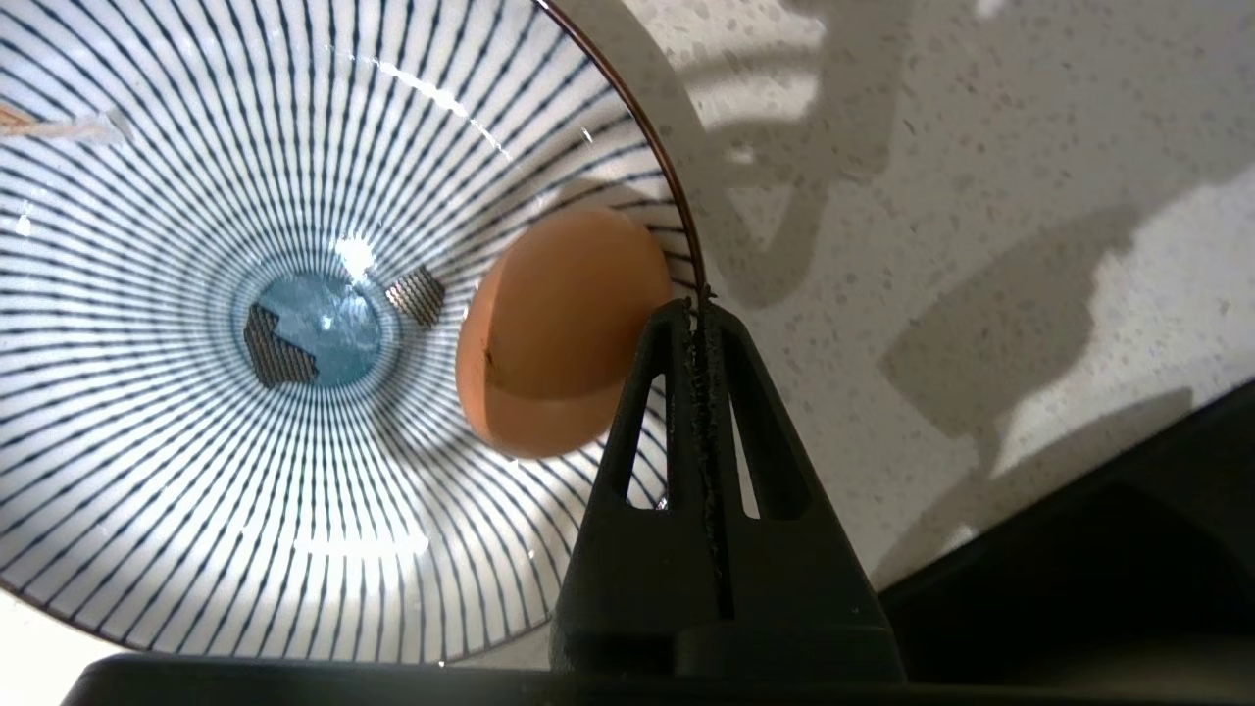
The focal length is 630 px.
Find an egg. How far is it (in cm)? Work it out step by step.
Position in the image: (558, 332)
Edge pixels: (497, 450), (614, 211)
Span in pixels = sqrt((614 - 497)^2 + (450 - 211)^2) = 266 px
Real span ≈ 5.6 cm
Depth = focal length * real span / span in pixels = 630 * 5.6 / 266 = 13.3 cm
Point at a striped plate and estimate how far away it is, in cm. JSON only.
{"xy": [146, 491], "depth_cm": 16.3}
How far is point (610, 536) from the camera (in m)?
0.08
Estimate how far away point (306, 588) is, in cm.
17.3
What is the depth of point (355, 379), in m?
0.16
